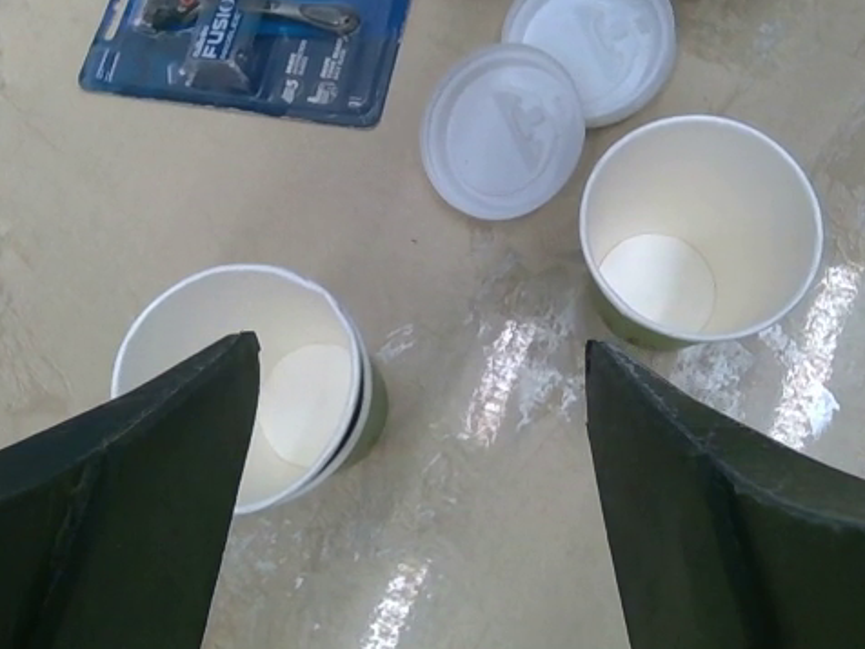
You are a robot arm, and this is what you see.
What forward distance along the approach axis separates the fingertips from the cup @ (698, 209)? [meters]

0.15 m

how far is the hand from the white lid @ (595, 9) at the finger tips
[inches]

12 in

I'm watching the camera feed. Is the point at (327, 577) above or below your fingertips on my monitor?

below

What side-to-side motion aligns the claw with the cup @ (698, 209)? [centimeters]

right 12 cm

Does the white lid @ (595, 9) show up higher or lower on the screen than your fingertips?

higher

